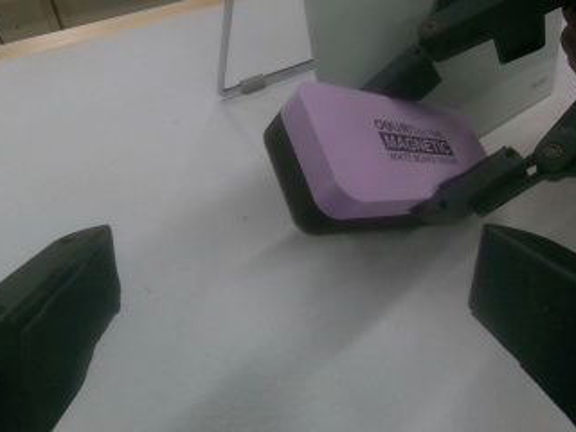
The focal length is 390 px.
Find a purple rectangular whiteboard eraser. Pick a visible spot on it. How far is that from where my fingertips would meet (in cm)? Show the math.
Where the fingertips would meet: pixel (289, 242), depth ≈ 11.4 cm
Purple rectangular whiteboard eraser: pixel (366, 148), depth ≈ 13.9 cm
Ahead = object depth - fingertip depth = 13.9 - 11.4 = 2.5 cm
Right of the fingertips ≈ 3.0 cm
Down from the fingertips ≈ -3.2 cm
Straight-line distance = sqrt(ahead^2 + right^2 + down^2) = sqrt(2.5^2 + 3.0^2 + (-3.2)^2) = 5.0 cm
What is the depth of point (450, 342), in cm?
15.2
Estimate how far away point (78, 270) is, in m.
0.071
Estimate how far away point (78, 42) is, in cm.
36.7
